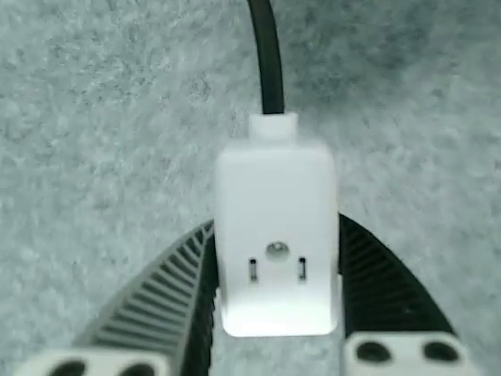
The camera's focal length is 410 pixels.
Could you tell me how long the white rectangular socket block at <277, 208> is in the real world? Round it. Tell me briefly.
0.06 m end to end.

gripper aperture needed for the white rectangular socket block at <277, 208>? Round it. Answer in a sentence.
It's about 0.03 m across.

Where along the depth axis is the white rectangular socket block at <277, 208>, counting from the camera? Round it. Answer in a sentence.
The camera is 0.10 m from the white rectangular socket block at <277, 208>.

